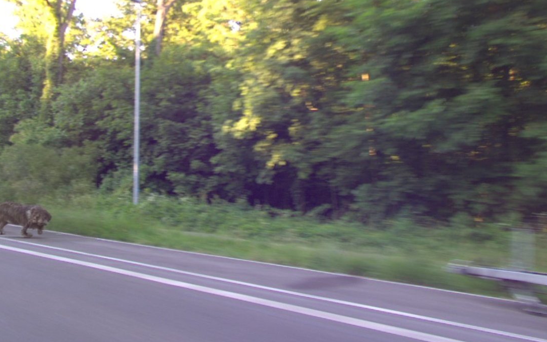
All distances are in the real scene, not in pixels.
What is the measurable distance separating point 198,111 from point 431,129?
11.9 m

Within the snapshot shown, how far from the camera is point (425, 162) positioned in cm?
1601

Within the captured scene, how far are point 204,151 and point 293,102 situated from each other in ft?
19.1

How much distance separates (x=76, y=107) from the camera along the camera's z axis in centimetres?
2511

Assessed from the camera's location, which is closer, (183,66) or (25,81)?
(183,66)

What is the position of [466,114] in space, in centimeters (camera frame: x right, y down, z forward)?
(474, -135, 1275)

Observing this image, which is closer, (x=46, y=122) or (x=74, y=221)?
(x=74, y=221)

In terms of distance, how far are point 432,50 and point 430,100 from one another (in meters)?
1.34

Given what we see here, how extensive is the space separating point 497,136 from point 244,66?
1136cm

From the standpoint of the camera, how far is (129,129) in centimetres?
2344

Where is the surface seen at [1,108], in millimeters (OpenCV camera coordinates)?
(-16589, -3714, 29560)

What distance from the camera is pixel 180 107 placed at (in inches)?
869

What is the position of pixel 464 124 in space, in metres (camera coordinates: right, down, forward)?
(4.56, -1.08, 12.40)

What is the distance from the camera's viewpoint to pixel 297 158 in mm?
16199

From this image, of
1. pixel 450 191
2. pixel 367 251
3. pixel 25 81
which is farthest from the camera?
pixel 25 81

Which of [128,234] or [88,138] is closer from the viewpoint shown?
[128,234]

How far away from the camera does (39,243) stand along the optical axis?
11.8m

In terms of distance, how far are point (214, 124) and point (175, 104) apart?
2451 millimetres

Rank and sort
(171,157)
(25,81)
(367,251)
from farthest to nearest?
(25,81), (171,157), (367,251)

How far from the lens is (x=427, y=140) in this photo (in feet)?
42.7

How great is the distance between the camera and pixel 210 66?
23.0 meters

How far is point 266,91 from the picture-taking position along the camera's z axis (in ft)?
51.5

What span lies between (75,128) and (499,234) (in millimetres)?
19705
